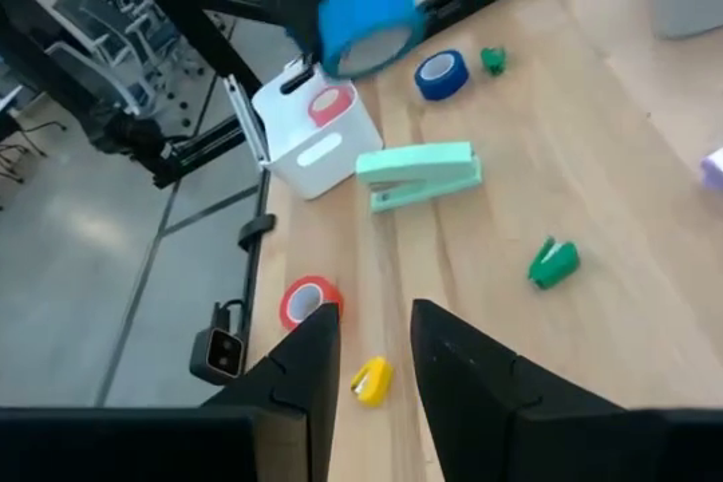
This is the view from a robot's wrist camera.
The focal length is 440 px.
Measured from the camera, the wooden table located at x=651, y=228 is three hundred eight millimetres away.
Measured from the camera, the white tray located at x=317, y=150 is four hundred ninety-five millimetres away.
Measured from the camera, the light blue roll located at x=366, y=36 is two hundred fourteen millimetres away.
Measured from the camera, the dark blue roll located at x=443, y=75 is five hundred two millimetres away.
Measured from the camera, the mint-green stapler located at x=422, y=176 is four hundred nineteen millimetres away.
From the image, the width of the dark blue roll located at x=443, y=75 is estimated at sixty millimetres.
